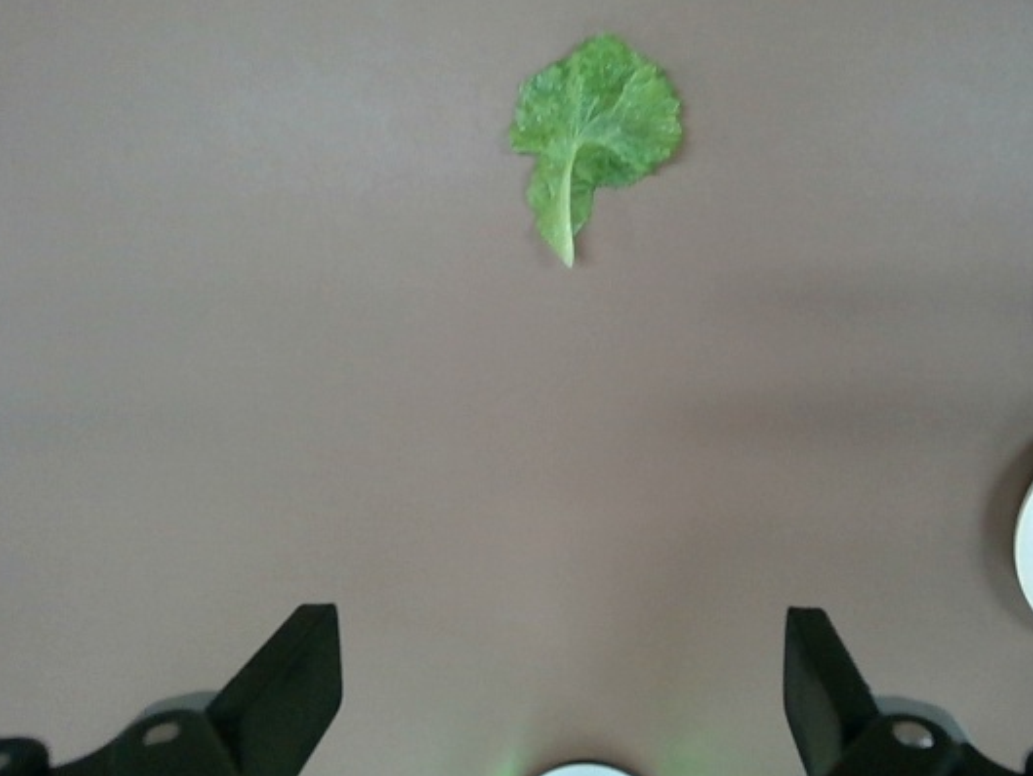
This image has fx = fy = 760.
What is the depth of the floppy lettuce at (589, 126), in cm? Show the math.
Real size ≈ 13.9 cm
Edge pixels: (528, 194), (650, 60)
Size in the image = √((650 − 528)² + (194 − 60)²) = 181 px
Depth = focal length × real size / size in the image = 760 × 13.9 / 181 = 58.4 cm
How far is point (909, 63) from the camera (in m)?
0.578
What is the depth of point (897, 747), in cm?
10.3
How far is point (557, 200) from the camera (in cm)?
59.3
